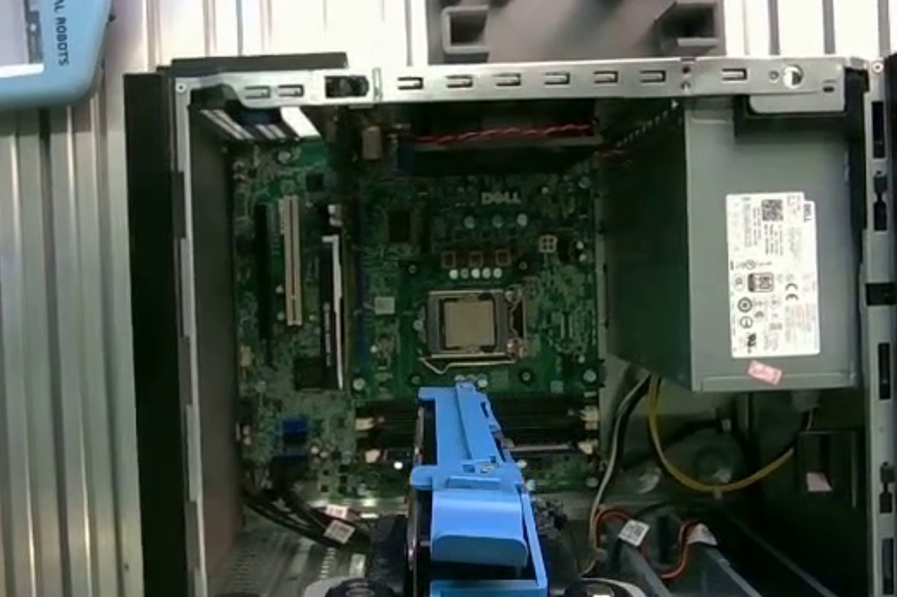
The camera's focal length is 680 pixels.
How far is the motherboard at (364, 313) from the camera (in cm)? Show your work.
True size ≈ 24.1 cm
Edges: (238, 316), (596, 308)
Size in pixels = sqrt((596 - 238)^2 + (316 - 308)^2) = 358 px
Distance = focal length * true size / size in pixels = 680 * 24.1 / 358 = 45.8 cm
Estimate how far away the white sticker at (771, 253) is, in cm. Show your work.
True size ≈ 7.8 cm
Edges: (769, 193), (776, 356)
Size in pixels = sqrt((776 - 769)^2 + (356 - 193)^2) = 163 px
Distance = focal length * true size / size in pixels = 680 * 7.8 / 163 = 32.5 cm
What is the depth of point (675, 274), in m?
0.340
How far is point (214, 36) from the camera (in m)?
0.473
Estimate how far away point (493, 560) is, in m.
0.123
